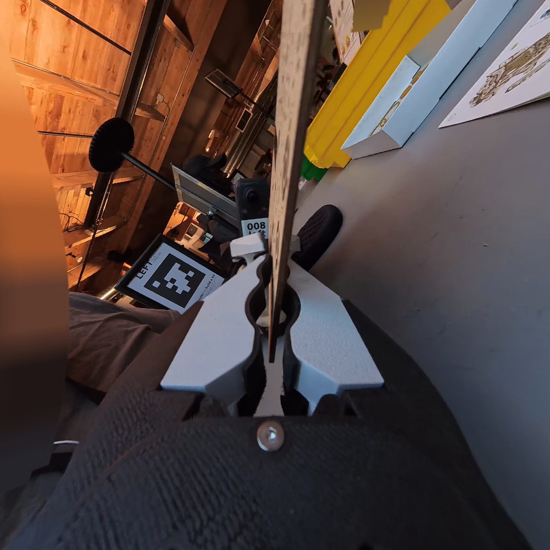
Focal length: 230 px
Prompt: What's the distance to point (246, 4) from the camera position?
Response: 3.8 metres

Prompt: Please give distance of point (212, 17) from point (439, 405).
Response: 5.7 metres

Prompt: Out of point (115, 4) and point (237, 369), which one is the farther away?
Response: point (115, 4)

